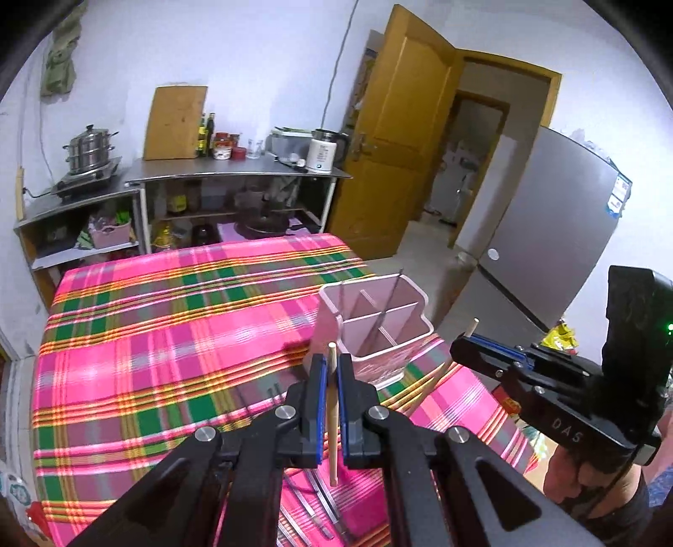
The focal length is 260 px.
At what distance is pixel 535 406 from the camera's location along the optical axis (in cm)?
9.3

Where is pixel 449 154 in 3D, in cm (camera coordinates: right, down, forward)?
(165.1, -200.7, 303.9)

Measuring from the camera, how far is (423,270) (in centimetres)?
230.5

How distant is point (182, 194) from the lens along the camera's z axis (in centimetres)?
121.4

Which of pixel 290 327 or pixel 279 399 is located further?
pixel 290 327

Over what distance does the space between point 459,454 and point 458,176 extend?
430.3 centimetres

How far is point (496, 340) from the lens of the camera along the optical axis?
3.512 ft

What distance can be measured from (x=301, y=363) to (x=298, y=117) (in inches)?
64.26

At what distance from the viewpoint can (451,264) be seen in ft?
8.56

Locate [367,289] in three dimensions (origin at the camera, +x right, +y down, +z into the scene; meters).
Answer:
(0.048, -0.007, 0.364)

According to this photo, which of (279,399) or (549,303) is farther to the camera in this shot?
(549,303)

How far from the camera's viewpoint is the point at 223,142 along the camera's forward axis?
120.3 cm

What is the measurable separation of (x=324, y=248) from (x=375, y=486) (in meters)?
0.56

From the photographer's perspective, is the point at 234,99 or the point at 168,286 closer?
the point at 168,286

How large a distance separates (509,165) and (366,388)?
311.5 cm

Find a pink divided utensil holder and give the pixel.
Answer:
(404, 341)

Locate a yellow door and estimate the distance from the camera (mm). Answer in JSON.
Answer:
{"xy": [399, 138], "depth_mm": 1478}

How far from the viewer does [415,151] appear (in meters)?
1.63

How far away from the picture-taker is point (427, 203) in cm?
344.9

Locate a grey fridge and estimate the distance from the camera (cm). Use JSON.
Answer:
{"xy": [542, 236], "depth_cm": 80.6}

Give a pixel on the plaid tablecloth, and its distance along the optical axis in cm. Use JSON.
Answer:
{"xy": [168, 335], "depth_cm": 34.8}

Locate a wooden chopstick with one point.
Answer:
(333, 416)
